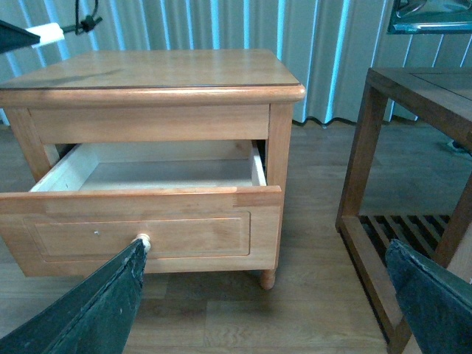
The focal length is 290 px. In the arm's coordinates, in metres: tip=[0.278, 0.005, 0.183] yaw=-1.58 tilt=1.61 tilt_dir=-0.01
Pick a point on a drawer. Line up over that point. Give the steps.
Drawer: at (199, 195)
Where the gripper would land: below the image
Error right in the image ≈ -0.059 m
Error up in the image ≈ 0.236 m
Image right, in the arm's axes = (cos(yaw), sin(yaw)) = (cos(-1.58), sin(-1.58)) = (-0.009, -1.000)
Image up, in the arm's axes = (-sin(yaw), cos(yaw)) = (1.000, -0.009)
Move = error right × image right + error up × image up = -0.059 × (-0.009, -1.000) + 0.236 × (1.000, -0.009) = (0.237, 0.057) m
New position = tip + move = (0.278, 0.005) + (0.237, 0.057) = (0.515, 0.062) m
Length of the move = √(0.237² + 0.057²) = 0.244 m
Lined up before moving (within 0.02 m)? 0.244 ≥ 0.02, so no
